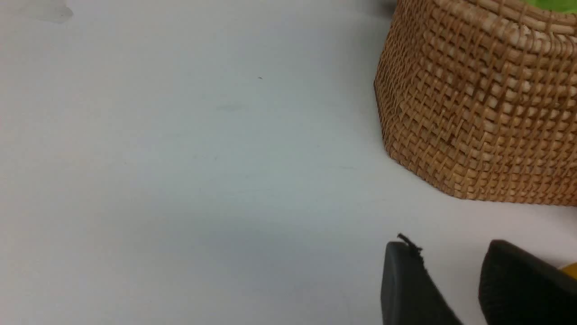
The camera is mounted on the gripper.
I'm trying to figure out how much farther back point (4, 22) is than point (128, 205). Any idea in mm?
129 millimeters
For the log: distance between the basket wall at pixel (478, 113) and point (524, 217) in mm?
87 millimeters
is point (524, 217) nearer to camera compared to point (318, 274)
Nope
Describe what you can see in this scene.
A brown woven basket with something bright green in it stands on a pale, mostly empty surface. Black gripper-like shapes reach in at the lower right, with a small dark stem-like piece near one tip. A bit of something yellow-orange shows at the right edge.
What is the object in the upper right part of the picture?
A woven wicker basket
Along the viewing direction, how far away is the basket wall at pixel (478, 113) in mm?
245 millimeters
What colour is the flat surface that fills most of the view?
It is a pale bluish white.
